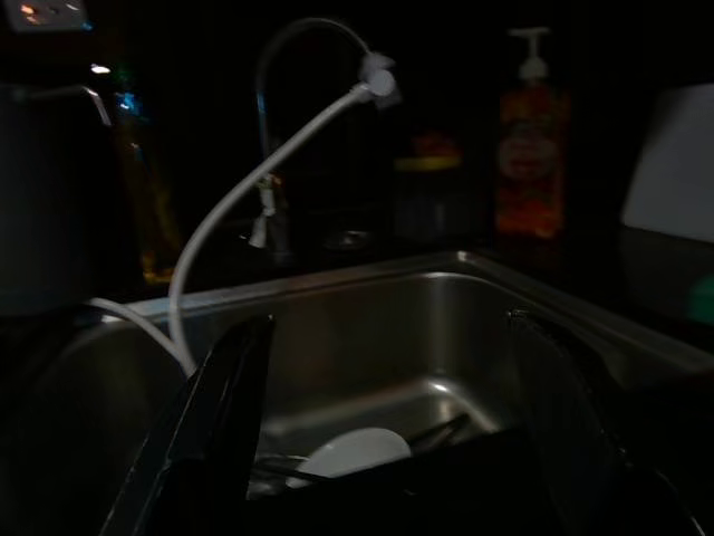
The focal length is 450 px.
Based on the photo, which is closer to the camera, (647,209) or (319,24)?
(319,24)

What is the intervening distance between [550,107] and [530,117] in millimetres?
27

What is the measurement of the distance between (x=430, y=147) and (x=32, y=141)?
482mm

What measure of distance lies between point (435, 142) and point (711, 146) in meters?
0.348

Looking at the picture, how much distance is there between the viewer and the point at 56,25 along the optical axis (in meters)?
0.554

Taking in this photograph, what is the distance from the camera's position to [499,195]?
65.6 cm

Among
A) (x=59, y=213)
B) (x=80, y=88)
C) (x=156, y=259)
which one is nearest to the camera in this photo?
(x=80, y=88)

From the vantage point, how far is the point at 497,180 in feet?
2.156

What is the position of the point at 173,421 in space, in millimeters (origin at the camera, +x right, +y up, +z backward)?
(-28, -25, -69)

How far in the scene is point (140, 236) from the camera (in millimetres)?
575

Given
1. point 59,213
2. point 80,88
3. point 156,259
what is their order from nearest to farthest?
point 80,88
point 59,213
point 156,259

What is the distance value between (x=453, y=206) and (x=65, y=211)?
0.509m

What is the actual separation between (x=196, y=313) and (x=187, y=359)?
145mm

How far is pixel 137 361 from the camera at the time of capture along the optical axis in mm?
539

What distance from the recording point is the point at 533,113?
1.965 feet

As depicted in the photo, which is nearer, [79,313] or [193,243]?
[193,243]

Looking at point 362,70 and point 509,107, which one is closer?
point 362,70

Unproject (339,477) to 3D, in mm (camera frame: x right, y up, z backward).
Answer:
(-8, -110, -225)

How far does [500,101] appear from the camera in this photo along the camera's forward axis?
625 mm

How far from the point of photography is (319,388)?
63.7cm

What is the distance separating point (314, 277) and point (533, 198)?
324 millimetres

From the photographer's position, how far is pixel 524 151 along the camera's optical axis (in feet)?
2.021

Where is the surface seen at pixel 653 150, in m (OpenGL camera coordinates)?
(0.425, 0.154, -0.643)
